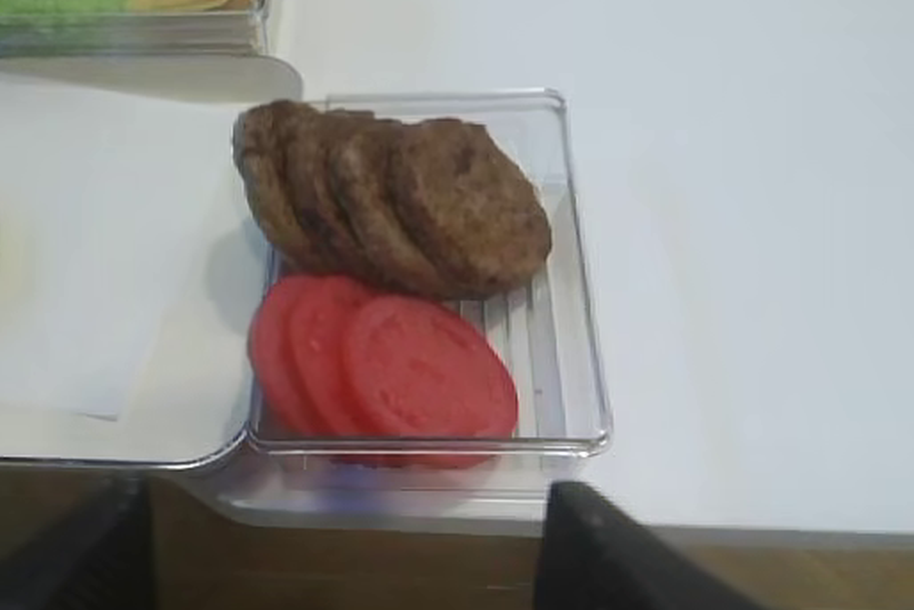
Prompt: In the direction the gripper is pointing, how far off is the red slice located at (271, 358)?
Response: 20.1 cm

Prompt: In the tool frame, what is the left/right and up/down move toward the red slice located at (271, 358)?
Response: 2.8 cm to the left, 5.0 cm down

